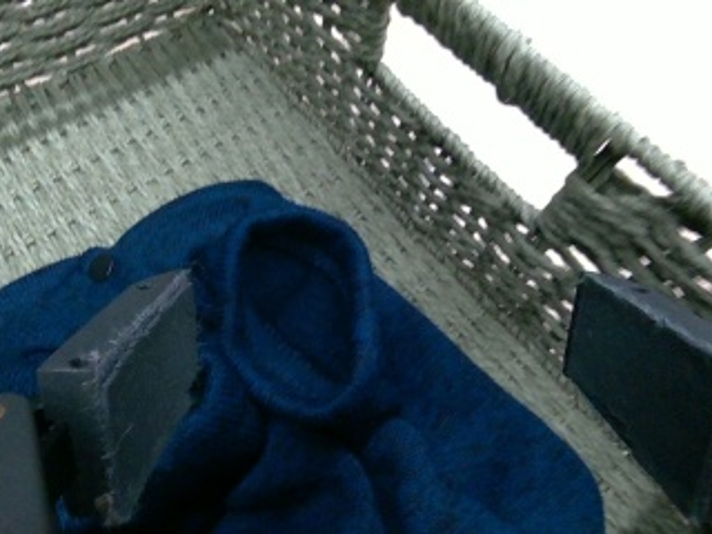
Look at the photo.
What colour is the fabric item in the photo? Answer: The fabric item is dark blue.
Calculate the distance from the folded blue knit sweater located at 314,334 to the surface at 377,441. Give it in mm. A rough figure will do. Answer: 44 millimetres
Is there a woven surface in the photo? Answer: Yes, there is a woven surface in the photo.
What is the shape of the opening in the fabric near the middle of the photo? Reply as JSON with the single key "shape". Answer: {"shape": "oval"}
